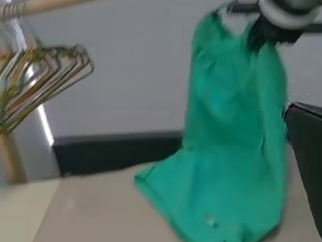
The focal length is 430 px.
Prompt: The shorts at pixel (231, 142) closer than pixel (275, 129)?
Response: no

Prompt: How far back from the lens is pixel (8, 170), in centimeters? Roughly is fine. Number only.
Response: 78

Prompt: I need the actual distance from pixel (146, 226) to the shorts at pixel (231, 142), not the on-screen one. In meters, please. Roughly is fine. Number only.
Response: 0.20

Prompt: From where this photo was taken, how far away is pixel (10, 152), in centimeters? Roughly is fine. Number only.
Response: 77

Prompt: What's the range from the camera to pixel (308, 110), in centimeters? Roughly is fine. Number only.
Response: 10

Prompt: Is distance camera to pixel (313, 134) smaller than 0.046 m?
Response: no

